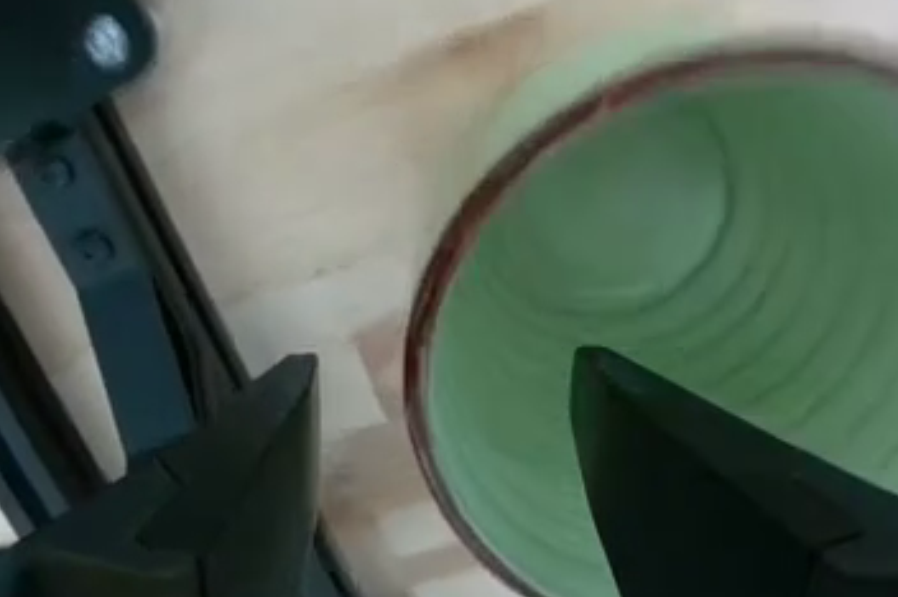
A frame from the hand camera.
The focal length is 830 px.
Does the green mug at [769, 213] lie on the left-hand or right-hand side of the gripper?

Pretty sure it's right.

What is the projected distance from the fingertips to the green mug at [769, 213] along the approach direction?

0.073 m ahead.

